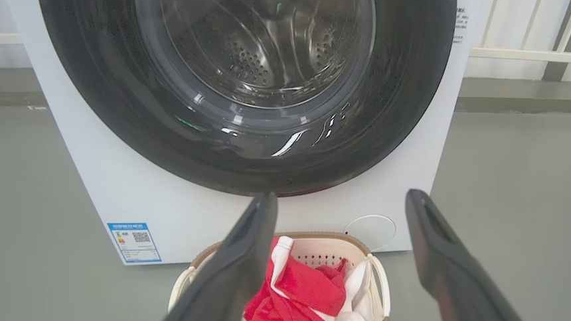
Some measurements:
<question>The spot at pixel (494,23) is further than the spot at pixel (330,46) by how much (metres)? Format: JSON</question>
<answer>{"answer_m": 0.797}</answer>
<question>what depth is the spot at pixel (180,241) at
Use metres. Format: JSON</question>
<answer>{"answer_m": 0.641}</answer>
<question>please estimate depth for the spot at pixel (155,219)
Use metres. Format: JSON</question>
<answer>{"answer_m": 0.611}</answer>
<question>Please estimate how far the spot at pixel (108,24) lies from the spot at pixel (330,46). Use metres. Format: JSON</question>
<answer>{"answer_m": 0.278}</answer>
<question>I'd like the distance from the camera to the spot at pixel (108,24). Use metres. Format: JSON</question>
<answer>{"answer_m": 0.427}</answer>
